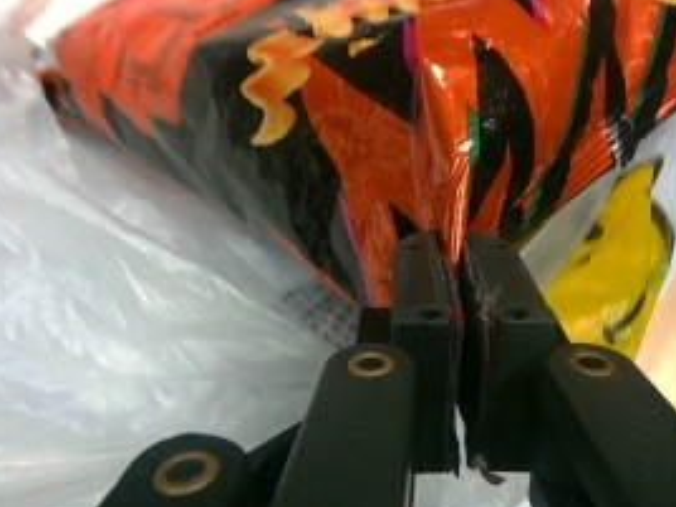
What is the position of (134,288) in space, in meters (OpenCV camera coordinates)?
(-0.068, 0.012, 0.194)

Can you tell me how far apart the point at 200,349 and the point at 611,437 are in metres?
0.147

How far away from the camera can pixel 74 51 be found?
0.667 ft

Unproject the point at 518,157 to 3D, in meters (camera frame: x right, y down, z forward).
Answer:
(0.042, -0.022, 0.123)

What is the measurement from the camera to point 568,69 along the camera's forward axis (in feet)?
0.455

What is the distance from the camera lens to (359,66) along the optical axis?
0.116 meters

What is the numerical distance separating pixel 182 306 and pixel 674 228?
0.200m

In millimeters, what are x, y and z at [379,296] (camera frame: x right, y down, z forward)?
(10, 10, 124)

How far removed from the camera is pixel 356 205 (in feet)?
0.398

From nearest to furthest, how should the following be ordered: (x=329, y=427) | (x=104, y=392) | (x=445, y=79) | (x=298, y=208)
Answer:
(x=329, y=427) → (x=445, y=79) → (x=298, y=208) → (x=104, y=392)

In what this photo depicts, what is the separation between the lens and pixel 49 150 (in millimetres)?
229

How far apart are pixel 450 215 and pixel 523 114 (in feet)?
0.123

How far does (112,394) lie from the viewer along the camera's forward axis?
0.575 ft

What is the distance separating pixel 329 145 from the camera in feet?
0.396

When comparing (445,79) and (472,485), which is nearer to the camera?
(445,79)

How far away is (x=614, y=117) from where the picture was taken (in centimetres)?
15.3

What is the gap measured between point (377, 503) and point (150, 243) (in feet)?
0.565

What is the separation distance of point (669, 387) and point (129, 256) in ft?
0.669

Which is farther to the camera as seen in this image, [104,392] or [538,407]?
[104,392]

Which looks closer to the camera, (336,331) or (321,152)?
(321,152)

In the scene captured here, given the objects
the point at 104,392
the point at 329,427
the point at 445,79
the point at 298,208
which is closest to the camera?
the point at 329,427

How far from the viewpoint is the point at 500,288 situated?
0.083 m

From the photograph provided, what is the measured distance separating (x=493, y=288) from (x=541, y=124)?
0.068 meters
